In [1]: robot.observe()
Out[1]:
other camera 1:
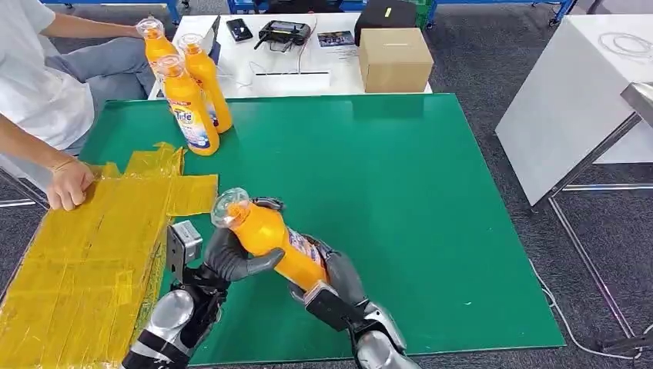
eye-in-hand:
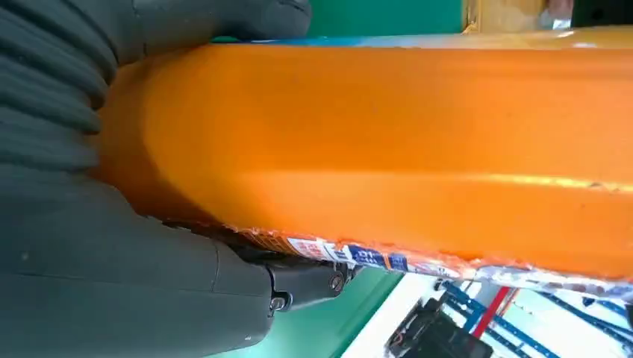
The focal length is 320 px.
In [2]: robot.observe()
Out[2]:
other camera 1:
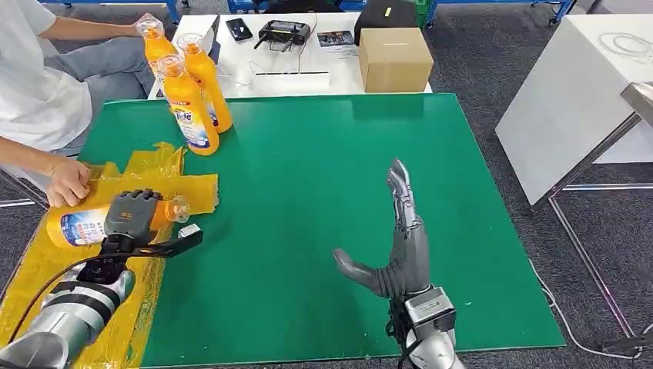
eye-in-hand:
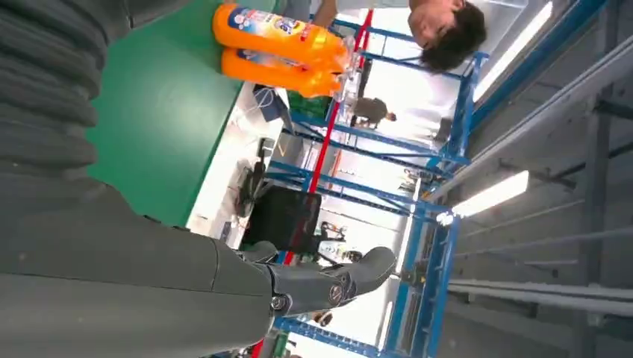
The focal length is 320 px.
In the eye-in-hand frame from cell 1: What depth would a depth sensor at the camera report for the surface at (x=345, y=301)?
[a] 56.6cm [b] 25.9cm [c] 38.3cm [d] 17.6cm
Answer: [a]
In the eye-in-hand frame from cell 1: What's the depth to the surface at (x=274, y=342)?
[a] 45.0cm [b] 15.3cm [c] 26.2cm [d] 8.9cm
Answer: [a]
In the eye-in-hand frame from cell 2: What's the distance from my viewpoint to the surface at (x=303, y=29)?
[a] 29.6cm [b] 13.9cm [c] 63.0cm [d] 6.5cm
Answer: [c]
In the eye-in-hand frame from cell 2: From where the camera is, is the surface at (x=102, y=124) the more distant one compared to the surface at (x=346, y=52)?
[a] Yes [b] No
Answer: [b]
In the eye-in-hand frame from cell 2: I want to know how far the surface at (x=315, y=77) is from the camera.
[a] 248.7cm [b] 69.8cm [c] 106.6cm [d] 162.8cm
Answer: [b]
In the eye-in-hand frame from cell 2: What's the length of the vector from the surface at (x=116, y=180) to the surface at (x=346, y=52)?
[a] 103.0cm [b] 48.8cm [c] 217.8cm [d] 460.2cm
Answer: [b]
